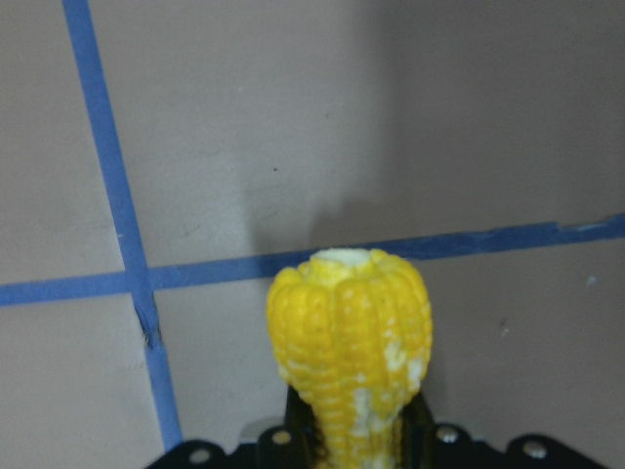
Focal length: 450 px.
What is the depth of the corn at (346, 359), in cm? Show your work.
Actual size ~ 4.7 cm
Opposite edges: (276, 359), (429, 359)
Size in the image = 429 - 276 = 153 px
Depth = focal length * actual size / size in the image = 450 * 4.7 / 153 = 13.8 cm
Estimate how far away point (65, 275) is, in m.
0.196
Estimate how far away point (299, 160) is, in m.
0.181
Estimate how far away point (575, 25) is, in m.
0.165
